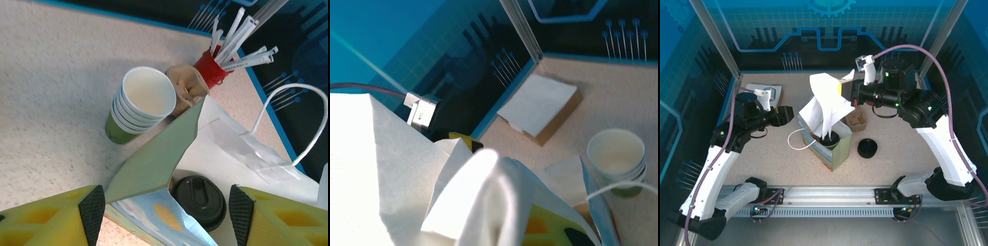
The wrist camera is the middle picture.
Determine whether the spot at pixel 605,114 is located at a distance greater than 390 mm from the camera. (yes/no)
Yes
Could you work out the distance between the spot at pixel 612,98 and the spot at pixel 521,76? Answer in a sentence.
It comes to 421 mm.
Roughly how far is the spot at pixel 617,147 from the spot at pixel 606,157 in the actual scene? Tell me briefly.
27 mm or so.
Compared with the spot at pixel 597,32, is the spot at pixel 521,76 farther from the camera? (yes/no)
Yes
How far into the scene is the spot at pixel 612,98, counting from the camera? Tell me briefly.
Approximately 624 mm.
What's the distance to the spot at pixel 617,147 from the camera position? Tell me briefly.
About 394 mm from the camera.
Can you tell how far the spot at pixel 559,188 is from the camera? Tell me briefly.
Roughly 318 mm.
